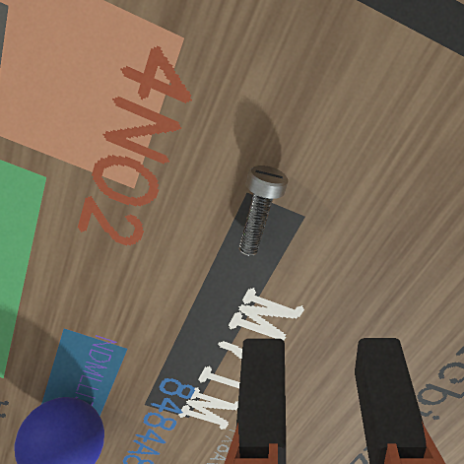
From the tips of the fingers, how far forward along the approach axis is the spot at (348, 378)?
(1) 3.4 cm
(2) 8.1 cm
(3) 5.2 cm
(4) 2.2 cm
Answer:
2
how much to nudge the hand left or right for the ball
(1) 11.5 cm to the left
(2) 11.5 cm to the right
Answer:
1
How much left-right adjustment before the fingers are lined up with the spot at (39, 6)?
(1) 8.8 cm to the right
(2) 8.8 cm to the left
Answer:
2
